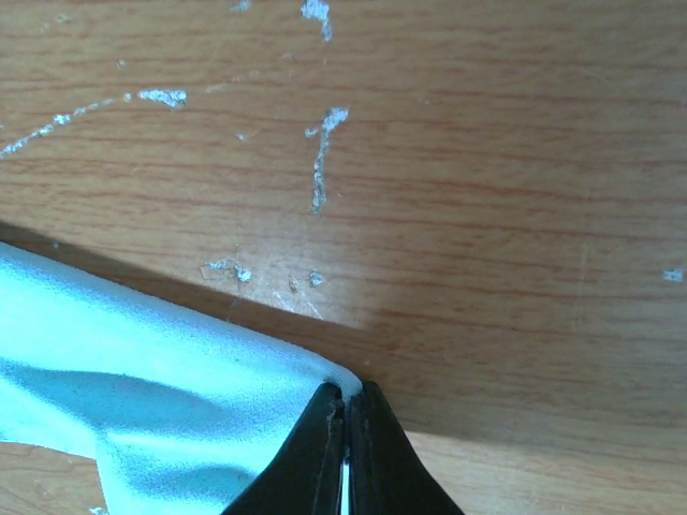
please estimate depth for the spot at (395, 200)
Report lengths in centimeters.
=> 7.8 cm.
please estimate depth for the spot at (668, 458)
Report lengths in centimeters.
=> 8.3 cm.
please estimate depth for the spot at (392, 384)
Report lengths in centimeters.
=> 9.3 cm.
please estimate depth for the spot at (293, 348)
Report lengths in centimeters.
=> 9.4 cm.
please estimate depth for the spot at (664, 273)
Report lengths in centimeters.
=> 7.1 cm.
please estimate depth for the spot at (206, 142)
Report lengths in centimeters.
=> 8.3 cm.
